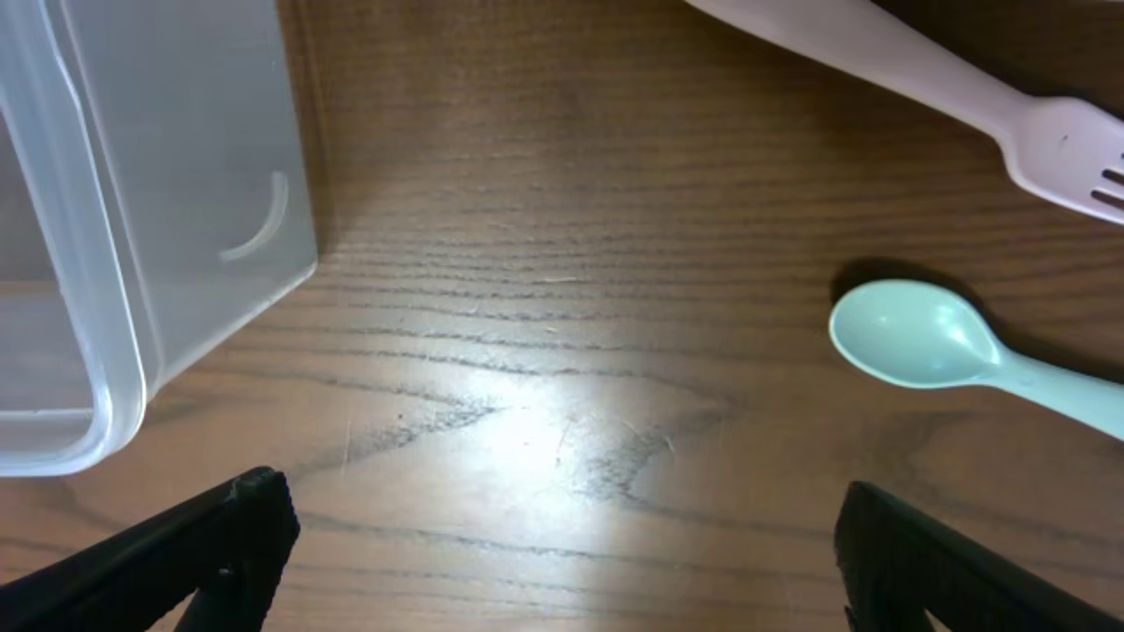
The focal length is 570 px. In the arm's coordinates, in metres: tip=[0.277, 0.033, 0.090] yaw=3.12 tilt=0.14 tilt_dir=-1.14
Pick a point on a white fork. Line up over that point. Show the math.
White fork: pixel (1001, 106)
Going straight down, the gripper lands at: (577, 326)
Gap right in the picture: about 0.116 m
Gap up in the picture: about 0.071 m
Picture right, in the arm's axes = (cos(yaw), sin(yaw)) = (cos(3.12), sin(3.12)) = (-1.000, 0.022)
Picture up, in the arm's axes = (-sin(yaw), cos(yaw)) = (-0.022, -1.000)
Move = gap right * picture right + gap up * picture up = 0.116 * (-1.000, 0.022) + 0.071 * (-0.022, -1.000) = (-0.118, -0.068) m
Target = tip + move = (0.277, 0.033) + (-0.118, -0.068) = (0.159, -0.035) m
Length of the move = sqrt((-0.118)^2 + (-0.068)^2) = 0.136 m
Lined up already (within 0.02 m)? 0.136 >= 0.02, so no
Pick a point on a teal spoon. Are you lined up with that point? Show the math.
Teal spoon: pixel (931, 334)
Going straight down, the gripper lands at: (577, 326)
Gap right in the picture: about 0.111 m
Gap up in the picture: about 0.003 m
Picture right, in the arm's axes = (cos(yaw), sin(yaw)) = (cos(3.12), sin(3.12)) = (-1.000, 0.022)
Picture up, in the arm's axes = (-sin(yaw), cos(yaw)) = (-0.022, -1.000)
Move = gap right * picture right + gap up * picture up = 0.111 * (-1.000, 0.022) + 0.003 * (-0.022, -1.000) = (-0.111, -0.001) m
Target = tip + move = (0.277, 0.033) + (-0.111, -0.001) = (0.166, 0.032) m
Length of the move = sqrt((-0.111)^2 + (-0.001)^2) = 0.111 m
Lined up (within 0.02 m)? 0.111 >= 0.02, so no
